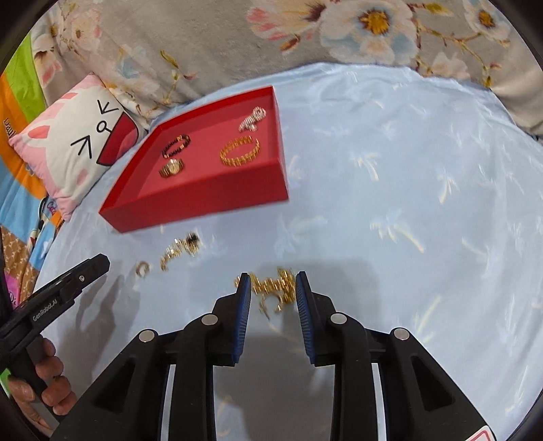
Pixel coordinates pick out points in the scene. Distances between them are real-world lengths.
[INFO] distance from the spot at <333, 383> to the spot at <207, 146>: 34.4 centimetres
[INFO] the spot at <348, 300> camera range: 13.6 centimetres
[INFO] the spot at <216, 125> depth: 35.6 centimetres
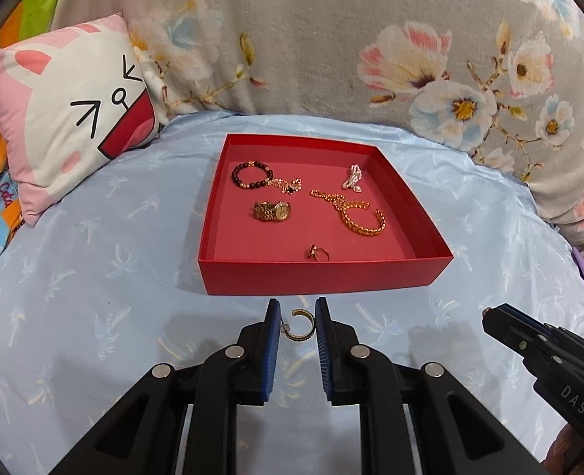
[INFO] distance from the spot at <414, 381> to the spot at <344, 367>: 2.5 centimetres
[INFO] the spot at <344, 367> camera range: 7.3 centimetres
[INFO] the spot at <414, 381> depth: 6.4 centimetres
